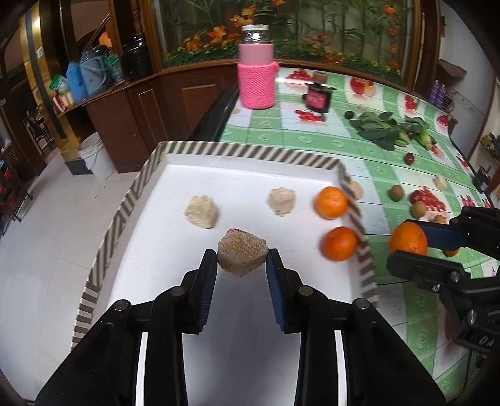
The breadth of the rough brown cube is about 1.2 in.
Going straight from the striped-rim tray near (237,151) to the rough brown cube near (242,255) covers 5.5 in.
